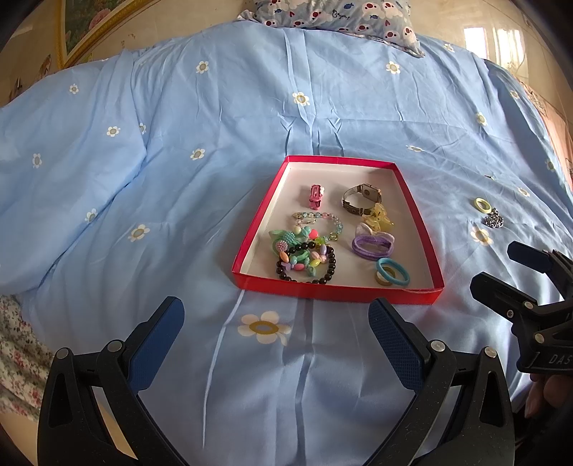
- Locate the red tray and estimate the distance from the camera (cm).
- column 423, row 229, 22.8 centimeters
- In the actual world, the surface at column 234, row 357 is how far from the surface at column 343, row 370? Answer in a sentence.
- The distance of the surface at column 234, row 357 from the surface at column 343, row 370 is about 8.8 centimeters.
- distance the surface at column 374, row 74 and the surface at column 410, row 163
Answer in a sentence.
- The actual distance between the surface at column 374, row 74 and the surface at column 410, row 163 is close to 33.8 centimeters.
- Give the pixel coordinates of a pink clip.
- column 315, row 196
